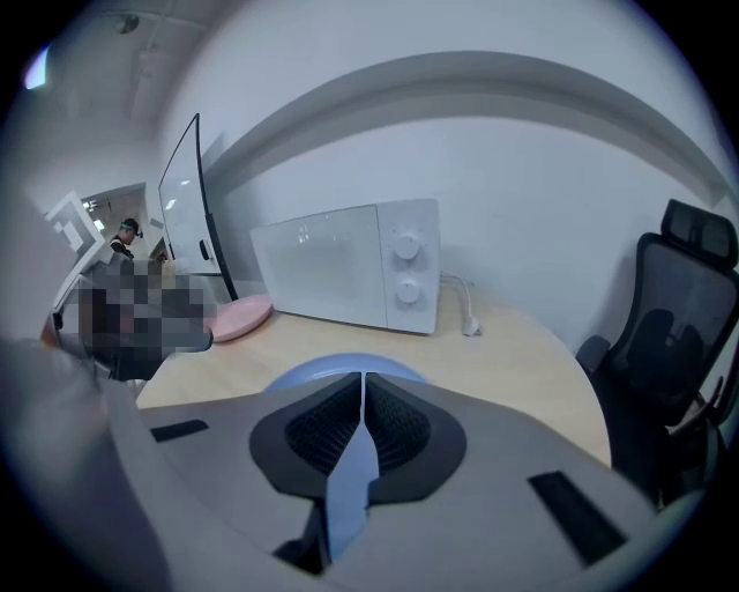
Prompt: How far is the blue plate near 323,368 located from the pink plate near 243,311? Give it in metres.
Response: Around 0.444 metres.

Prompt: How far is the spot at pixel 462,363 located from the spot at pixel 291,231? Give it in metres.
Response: Around 0.414 metres.

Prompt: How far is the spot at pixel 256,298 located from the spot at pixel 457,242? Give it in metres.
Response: Around 0.754 metres.

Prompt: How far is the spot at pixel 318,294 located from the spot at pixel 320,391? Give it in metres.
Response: Around 0.322 metres.

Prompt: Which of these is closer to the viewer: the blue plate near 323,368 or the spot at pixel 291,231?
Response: The blue plate near 323,368, by the look of it.

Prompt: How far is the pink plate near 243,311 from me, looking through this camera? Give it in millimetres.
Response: 521 millimetres.

